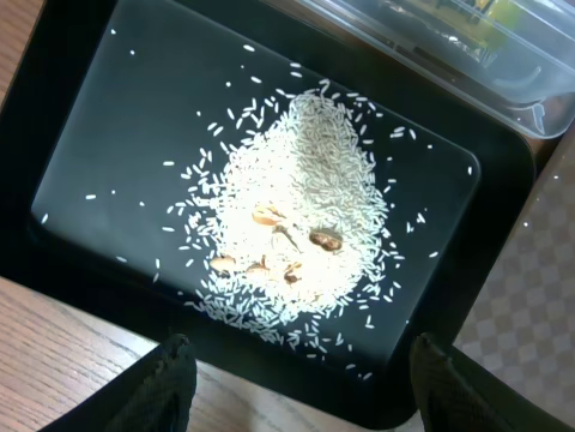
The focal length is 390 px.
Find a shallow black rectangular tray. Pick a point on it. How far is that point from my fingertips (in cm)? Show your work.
Where the fingertips would meet: at (296, 355), depth ≈ 9.5 cm
Shallow black rectangular tray: at (13, 247), depth ≈ 22.3 cm
Forward = object depth - fingertip depth = 22.3 - 9.5 = 12.8 cm
Right of the fingertips ≈ -16.5 cm
Down from the fingertips ≈ -1.6 cm
Distance = √(forward² + right² + down²) = √(12.8² + (-16.5)² + (-1.6)²) = 20.9 cm
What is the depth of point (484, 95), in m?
0.245
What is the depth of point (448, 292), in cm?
24.5
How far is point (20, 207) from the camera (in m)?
0.232
